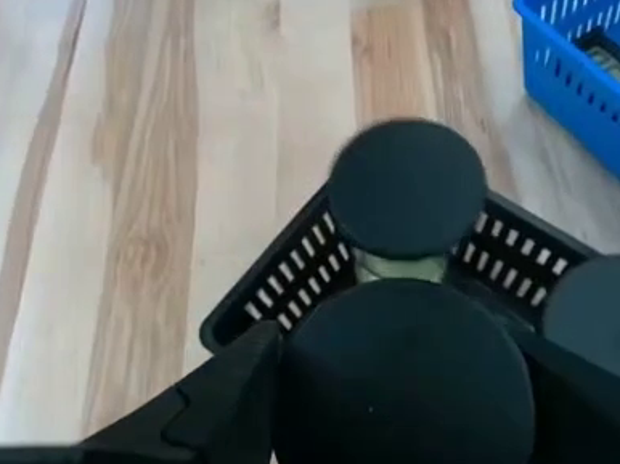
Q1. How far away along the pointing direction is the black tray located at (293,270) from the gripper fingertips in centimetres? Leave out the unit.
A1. 10.0

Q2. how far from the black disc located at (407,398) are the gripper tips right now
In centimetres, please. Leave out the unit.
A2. 2.6

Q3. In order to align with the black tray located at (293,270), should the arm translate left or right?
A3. left

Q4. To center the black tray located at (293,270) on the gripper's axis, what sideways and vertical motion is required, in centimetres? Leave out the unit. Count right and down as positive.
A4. (-3.0, 2.4)

